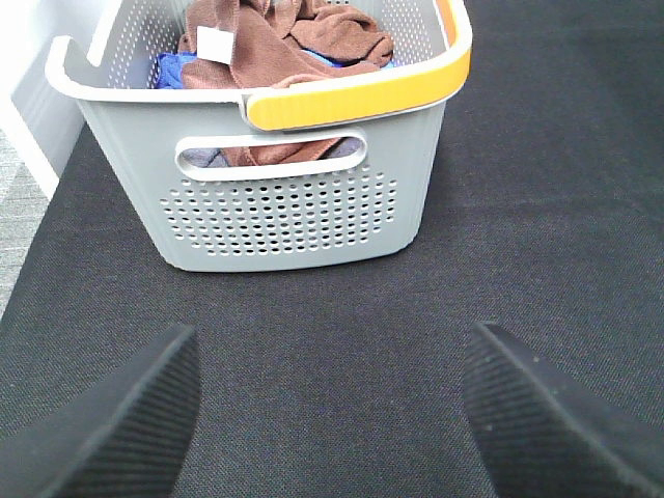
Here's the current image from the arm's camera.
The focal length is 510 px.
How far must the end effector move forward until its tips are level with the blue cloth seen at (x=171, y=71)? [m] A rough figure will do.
0.42 m from the fingertips.
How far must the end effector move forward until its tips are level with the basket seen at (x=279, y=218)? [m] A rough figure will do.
0.26 m from the fingertips.
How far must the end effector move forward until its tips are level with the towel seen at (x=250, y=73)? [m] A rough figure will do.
0.39 m from the fingertips.
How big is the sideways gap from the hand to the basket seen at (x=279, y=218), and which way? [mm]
For the basket seen at (x=279, y=218): 34 mm left.
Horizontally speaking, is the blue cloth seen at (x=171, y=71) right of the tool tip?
no
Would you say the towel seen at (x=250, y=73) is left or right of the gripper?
Confirmed: left.
